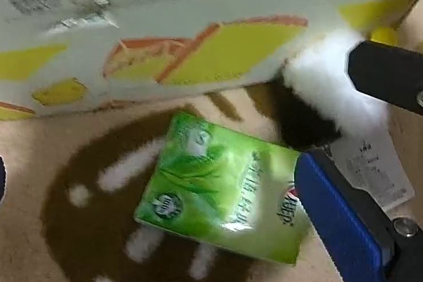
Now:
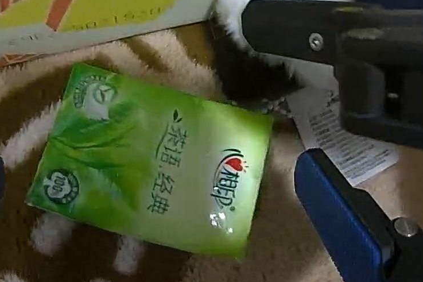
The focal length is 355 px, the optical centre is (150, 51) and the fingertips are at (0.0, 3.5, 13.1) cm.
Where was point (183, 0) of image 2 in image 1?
[258, 67]
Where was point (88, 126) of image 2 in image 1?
[190, 161]
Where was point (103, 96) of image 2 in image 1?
[202, 139]
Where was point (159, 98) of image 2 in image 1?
[241, 141]
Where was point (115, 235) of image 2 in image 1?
[198, 245]
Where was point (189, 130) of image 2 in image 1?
[263, 167]
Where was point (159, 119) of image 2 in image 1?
[242, 157]
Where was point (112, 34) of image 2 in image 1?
[200, 89]
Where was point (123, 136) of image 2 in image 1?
[216, 169]
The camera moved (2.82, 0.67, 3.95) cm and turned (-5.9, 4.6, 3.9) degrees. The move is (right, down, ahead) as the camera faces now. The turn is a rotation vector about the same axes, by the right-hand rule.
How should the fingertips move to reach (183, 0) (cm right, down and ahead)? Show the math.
Match in image 1: (258, 67)
Lens distortion: too large to triangulate
Depth: about 14.1 cm
Right of the camera = (x - centre x) * depth / focal length = (183 - 150) * 14.1 / 355 = 1.3 cm
Down from the camera = (y - centre y) * depth / focal length = (0 - 51) * 14.1 / 355 = -2.0 cm
Offset = (right, down, depth) - fingertips = (1.3, -2.0, 14.1) - (0.0, 3.5, 13.1) = (1.3, -5.5, 1.0) cm
If I closed now, would that point be between the fingertips? no
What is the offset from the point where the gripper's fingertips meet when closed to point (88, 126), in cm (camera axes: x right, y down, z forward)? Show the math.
Match in image 1: (190, 161)
Lens distortion: small
With the camera's turn undone = (190, 161) rotated by (5.9, -4.6, -3.9) degrees = (167, 120)
Parallax in x = 167 - 88 = 79 px
Pixels from centre = 167 - 150 = 17 px
Depth = (focal length * move right - pixels from centre * move ahead) / parallax = (355 * 2.82 - 17 * 3.95) / 79 = (1001.1 - 67.15) / 79 = 933.95 / 79 = 11.8 cm
Right of the camera = (x - centre x) * depth / focal length = (88 - 150) * 11.8 / 355 = -2.1 cm
Down from the camera = (y - centre y) * depth / focal length = (126 - 51) * 11.8 / 355 = 2.5 cm
Offset = (right, down, depth) - fingertips = (-2.1, 2.5, 11.8) - (0.0, 3.5, 13.1) = (-2.1, -1.0, -1.3) cm
If I closed now, would that point be between the fingertips? maybe
